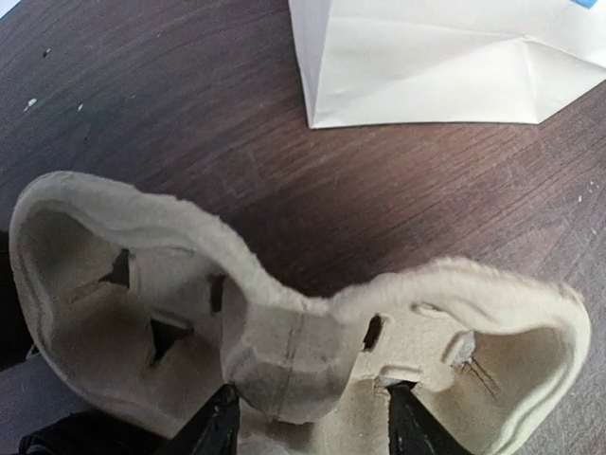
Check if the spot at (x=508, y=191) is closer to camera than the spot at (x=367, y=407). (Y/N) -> N
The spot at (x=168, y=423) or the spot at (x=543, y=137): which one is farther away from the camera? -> The spot at (x=543, y=137), by depth.
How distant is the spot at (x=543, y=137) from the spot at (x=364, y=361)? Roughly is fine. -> Approximately 178 mm.
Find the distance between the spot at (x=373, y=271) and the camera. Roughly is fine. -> Depth: 147 mm.
